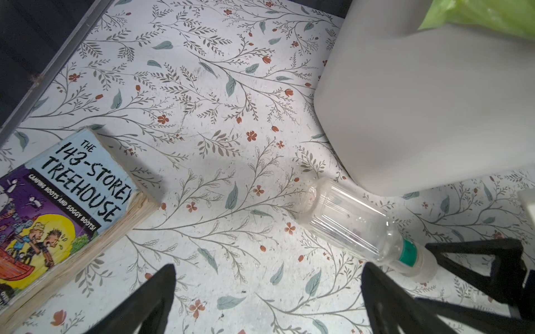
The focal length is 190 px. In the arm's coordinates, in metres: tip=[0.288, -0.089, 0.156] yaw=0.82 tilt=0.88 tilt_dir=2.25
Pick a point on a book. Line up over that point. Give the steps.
Book: at (73, 202)
Where the gripper would land: (246, 262)
Offset right in the image ≈ -0.181 m
Offset up in the image ≈ 0.057 m
Image right, in the arm's axes = (cos(yaw), sin(yaw)) = (cos(0.82), sin(0.82)) = (0.682, 0.731)
Image up, in the arm's axes = (-sin(yaw), cos(yaw)) = (-0.731, 0.682)
Move = offset right · image right + offset up · image up = -0.181 · (0.682, 0.731) + 0.057 · (-0.731, 0.682) = (-0.165, -0.093) m
Goal = tip + move = (0.288, -0.089) + (-0.165, -0.093) = (0.123, -0.182) m
Length of the move = √((-0.165)² + (-0.093)²) = 0.189 m
Lined up before the move (within 0.02 m)? 0.189 ≥ 0.02, so no
